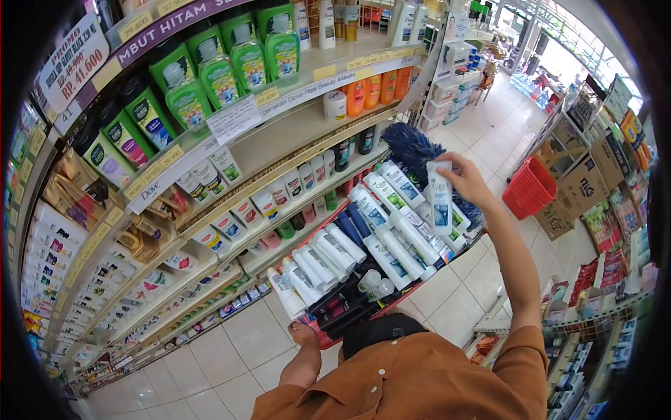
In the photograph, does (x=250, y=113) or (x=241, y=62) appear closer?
(x=241, y=62)

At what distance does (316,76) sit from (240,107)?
0.548 feet

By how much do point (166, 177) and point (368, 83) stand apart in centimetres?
56.5

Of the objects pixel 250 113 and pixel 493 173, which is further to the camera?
pixel 493 173

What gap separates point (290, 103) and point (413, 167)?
38.8 cm

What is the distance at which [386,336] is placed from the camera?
0.424 metres

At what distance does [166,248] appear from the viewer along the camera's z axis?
0.433 metres

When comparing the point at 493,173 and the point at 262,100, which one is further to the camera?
the point at 493,173

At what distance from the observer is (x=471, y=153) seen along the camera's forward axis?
5.645ft

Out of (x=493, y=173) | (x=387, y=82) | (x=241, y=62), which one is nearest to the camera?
(x=241, y=62)

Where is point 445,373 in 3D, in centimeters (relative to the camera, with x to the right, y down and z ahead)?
(14.9, 21.8, 20.2)

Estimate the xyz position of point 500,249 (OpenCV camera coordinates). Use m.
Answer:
(0.303, 0.067, 0.306)

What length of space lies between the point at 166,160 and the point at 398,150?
601mm

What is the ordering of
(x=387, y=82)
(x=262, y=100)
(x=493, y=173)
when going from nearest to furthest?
(x=262, y=100) → (x=387, y=82) → (x=493, y=173)

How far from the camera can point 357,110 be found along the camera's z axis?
590 millimetres

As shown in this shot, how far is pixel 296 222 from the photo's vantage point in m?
0.909

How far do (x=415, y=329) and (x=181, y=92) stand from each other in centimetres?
69.3

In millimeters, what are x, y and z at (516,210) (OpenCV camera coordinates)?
(1528, -17, 1332)

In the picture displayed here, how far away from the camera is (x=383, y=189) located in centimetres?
57.9

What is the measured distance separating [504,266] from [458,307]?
1.117 m

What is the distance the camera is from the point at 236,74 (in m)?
0.303

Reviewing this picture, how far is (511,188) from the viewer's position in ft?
4.267

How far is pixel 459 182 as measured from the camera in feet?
1.180
